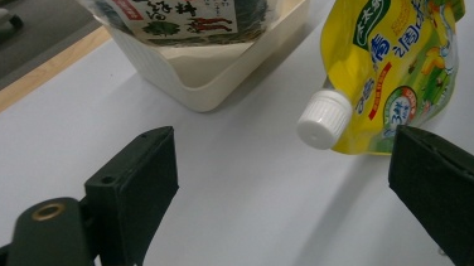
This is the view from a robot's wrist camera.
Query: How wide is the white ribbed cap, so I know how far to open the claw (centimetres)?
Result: The physical width of the white ribbed cap comes out to 1.9 centimetres.
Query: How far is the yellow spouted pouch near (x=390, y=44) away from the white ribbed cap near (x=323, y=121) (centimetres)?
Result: A string stretched from the yellow spouted pouch near (x=390, y=44) to the white ribbed cap near (x=323, y=121) would measure 8.3 centimetres.
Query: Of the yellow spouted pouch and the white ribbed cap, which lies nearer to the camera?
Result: Between the yellow spouted pouch and the white ribbed cap, the one more in the foreground is the white ribbed cap.
